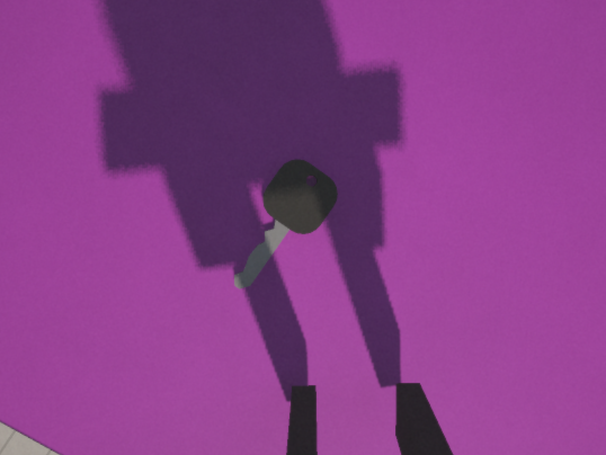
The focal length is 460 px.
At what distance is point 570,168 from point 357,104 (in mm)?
86

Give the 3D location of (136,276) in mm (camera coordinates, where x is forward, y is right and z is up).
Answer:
(164, -58, -17)

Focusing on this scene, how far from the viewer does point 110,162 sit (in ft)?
0.53

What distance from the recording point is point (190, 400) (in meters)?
0.17

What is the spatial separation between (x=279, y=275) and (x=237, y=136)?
0.169 ft

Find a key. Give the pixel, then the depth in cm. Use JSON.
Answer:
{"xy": [290, 211], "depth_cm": 16.3}

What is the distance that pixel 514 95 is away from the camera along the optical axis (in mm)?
170

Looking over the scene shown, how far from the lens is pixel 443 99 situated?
0.551 ft

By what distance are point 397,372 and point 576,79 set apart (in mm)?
130

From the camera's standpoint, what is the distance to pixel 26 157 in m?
0.16

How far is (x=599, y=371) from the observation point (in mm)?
180

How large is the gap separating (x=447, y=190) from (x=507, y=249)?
0.107 feet

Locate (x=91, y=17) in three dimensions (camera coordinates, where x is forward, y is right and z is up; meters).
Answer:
(0.157, -0.071, 0.071)

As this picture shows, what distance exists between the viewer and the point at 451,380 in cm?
17.6

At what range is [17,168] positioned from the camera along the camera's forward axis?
15.9cm
